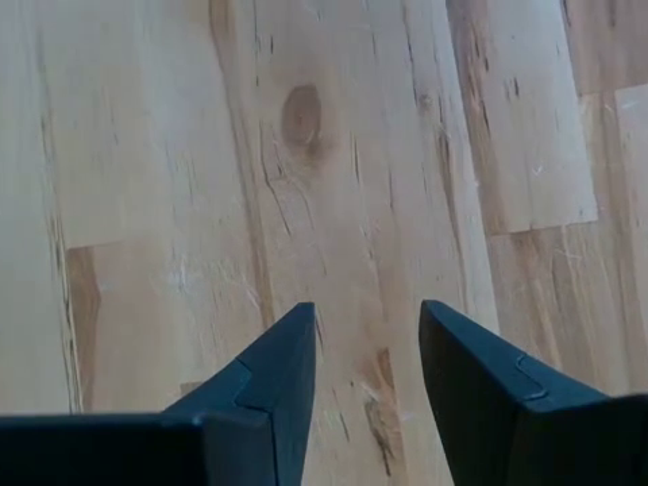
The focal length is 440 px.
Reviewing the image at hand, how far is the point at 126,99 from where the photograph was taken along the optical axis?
0.19 m

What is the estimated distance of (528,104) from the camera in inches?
6.91

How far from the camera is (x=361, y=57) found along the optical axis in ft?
0.60

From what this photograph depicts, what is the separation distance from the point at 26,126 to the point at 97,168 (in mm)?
40

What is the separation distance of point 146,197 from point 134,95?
0.05 meters

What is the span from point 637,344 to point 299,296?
13.3cm

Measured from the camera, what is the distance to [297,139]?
184 millimetres

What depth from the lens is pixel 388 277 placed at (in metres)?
0.18

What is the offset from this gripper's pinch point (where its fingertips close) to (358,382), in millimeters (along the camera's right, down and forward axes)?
(3, 37, 67)

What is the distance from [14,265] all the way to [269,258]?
115mm

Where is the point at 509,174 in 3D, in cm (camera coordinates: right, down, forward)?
(7.4, -2.7, 17.5)

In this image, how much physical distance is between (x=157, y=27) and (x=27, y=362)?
15.7 cm

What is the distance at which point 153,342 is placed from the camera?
18.5cm

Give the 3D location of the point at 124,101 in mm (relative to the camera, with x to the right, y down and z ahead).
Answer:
(-87, -62, 192)

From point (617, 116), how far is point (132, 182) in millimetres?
201

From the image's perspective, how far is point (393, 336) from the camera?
0.18 meters

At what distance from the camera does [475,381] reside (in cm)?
7.1

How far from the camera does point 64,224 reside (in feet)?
0.63

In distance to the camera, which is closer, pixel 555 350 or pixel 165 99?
pixel 555 350

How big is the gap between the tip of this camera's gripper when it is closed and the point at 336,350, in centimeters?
7.3

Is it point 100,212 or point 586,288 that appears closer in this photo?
point 586,288

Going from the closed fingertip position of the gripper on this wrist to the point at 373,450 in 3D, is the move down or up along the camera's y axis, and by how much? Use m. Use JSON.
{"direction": "down", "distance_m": 0.064}

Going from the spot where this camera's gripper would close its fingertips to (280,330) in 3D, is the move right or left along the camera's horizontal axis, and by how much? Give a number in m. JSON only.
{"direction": "left", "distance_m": 0.019}

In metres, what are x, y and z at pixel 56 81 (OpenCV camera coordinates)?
(-0.120, -0.072, 0.196)
